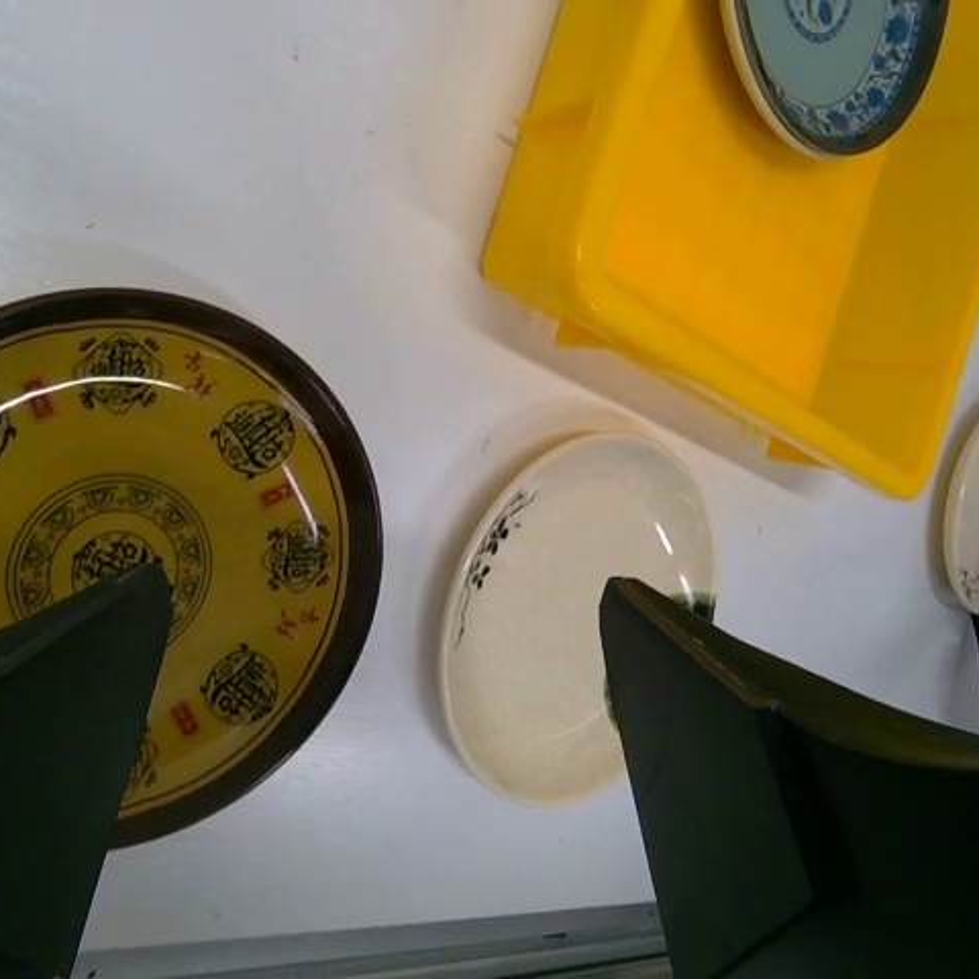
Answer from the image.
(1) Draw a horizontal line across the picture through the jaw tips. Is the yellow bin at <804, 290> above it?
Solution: Yes.
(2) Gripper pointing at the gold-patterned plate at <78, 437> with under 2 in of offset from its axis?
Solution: no
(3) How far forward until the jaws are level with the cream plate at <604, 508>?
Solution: The forward offset of the cream plate at <604, 508> from the gripper's fingertips along the tool axis is 12.4 cm.
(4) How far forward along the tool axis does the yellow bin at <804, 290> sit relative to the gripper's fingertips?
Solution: The approach depth from the fingertips to the yellow bin at <804, 290> is about 24.2 cm.
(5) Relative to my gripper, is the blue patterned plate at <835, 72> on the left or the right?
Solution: Horizontally, the blue patterned plate at <835, 72> is offset from the gripper to the right.
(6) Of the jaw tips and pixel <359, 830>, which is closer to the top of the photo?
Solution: The jaw tips are nearer the top of the photo than pixel <359, 830>.
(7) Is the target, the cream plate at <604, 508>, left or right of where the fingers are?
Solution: From the hand's current position, the cream plate at <604, 508> is to the right.
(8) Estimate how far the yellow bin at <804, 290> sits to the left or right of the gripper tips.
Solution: The off-center distance of the yellow bin at <804, 290> from the gripper centerline is 19.4 cm right.
